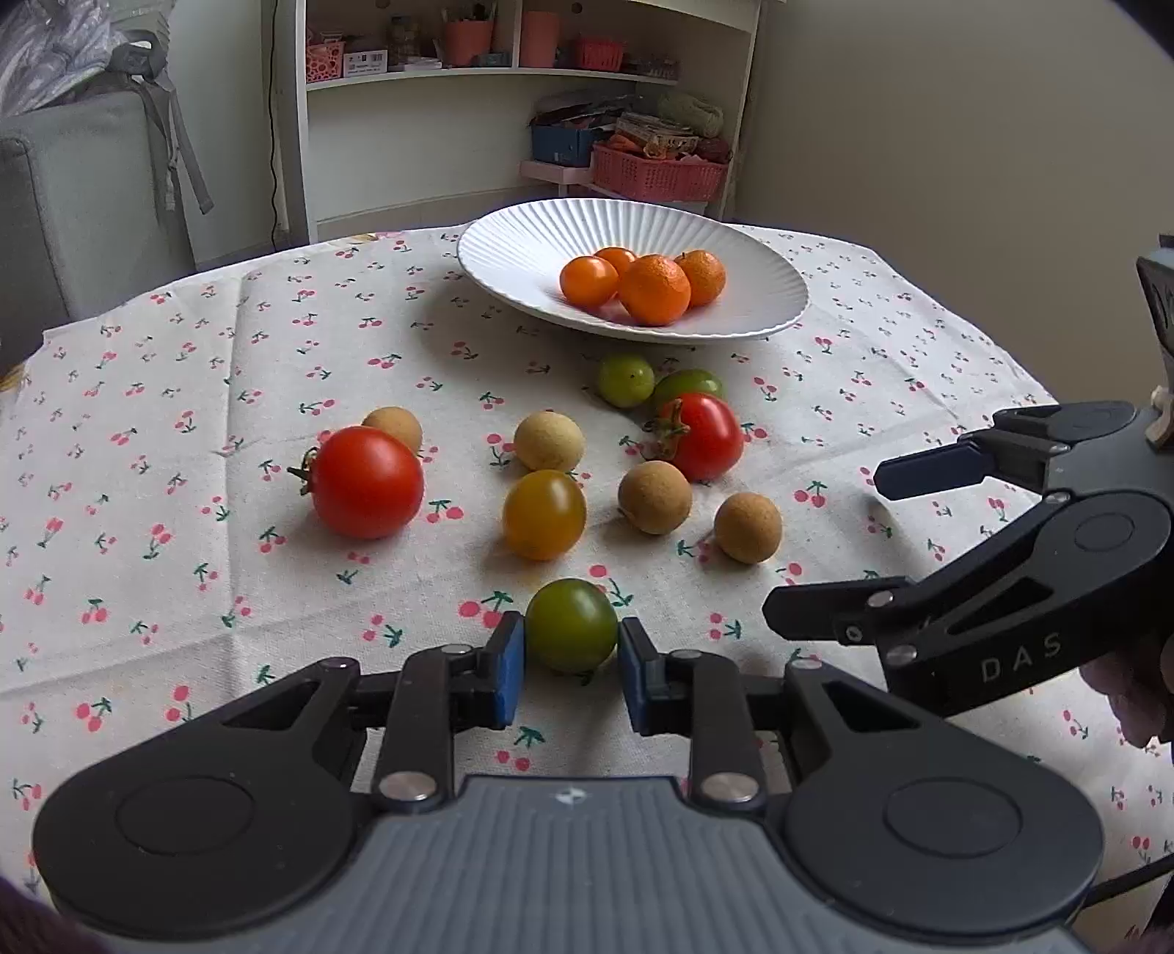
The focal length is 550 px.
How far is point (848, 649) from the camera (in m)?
0.172
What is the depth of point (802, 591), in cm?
14.9
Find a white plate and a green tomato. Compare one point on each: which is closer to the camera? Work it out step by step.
White plate: at (513, 242), depth ≈ 31.7 cm
Green tomato: at (571, 623), depth ≈ 14.4 cm
Depths: 14.4 < 31.7
Closer: green tomato
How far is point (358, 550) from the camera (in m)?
0.185
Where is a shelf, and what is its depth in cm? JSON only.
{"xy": [506, 45], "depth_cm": 86.5}
